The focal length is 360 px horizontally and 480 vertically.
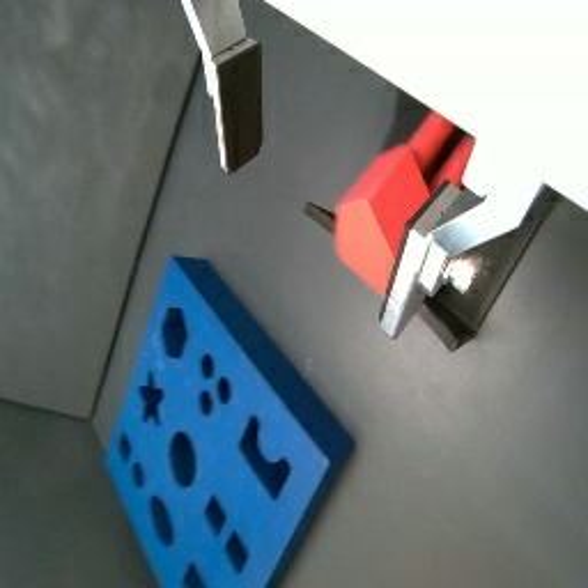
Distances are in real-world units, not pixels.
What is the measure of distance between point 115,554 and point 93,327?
0.758 feet

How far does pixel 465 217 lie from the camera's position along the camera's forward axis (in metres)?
0.094

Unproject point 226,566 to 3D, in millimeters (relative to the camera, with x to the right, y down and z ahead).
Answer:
(-56, 187, 330)

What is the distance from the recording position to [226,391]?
348mm

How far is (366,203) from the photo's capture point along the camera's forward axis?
0.194 metres

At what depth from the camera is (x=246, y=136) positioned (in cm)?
15.5

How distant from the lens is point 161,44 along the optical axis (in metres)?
0.408

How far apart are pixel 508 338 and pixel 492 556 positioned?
117 mm

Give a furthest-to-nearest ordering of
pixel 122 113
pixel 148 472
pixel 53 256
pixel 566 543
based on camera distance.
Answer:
pixel 53 256, pixel 122 113, pixel 148 472, pixel 566 543

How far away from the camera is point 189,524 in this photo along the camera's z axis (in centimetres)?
35.9

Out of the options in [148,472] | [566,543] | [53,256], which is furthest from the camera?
[53,256]

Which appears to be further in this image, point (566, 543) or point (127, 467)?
point (127, 467)

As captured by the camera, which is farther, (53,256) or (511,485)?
(53,256)

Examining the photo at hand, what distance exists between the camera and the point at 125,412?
0.426 metres

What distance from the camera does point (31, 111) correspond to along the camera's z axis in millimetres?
412

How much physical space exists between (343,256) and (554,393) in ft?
0.504

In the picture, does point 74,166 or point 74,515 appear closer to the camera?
point 74,166

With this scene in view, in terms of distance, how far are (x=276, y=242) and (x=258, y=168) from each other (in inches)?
2.52

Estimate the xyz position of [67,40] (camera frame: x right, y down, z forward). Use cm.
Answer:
(-24.3, -21.3, 39.4)

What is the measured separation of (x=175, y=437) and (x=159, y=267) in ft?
0.571

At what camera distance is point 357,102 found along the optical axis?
1.029 ft

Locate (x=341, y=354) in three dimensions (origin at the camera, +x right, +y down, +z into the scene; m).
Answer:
(0.048, 0.039, 0.321)

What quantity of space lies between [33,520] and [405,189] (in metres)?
0.527
